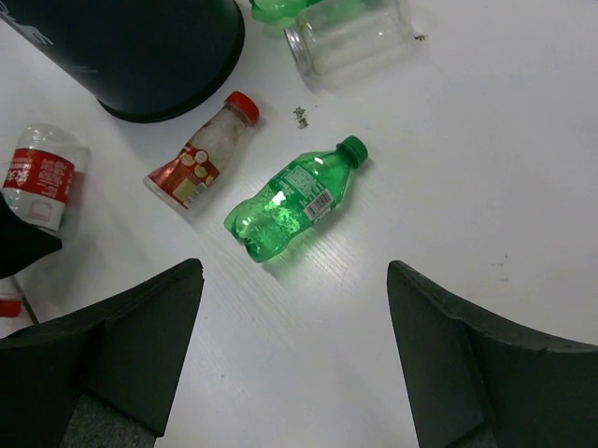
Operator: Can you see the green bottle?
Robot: yes
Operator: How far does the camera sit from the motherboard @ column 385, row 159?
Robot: I don't see the motherboard anywhere in the frame.
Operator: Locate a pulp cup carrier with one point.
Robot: No pulp cup carrier in view, so I can't say.
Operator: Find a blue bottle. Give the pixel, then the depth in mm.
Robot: This photo doesn't show any blue bottle.
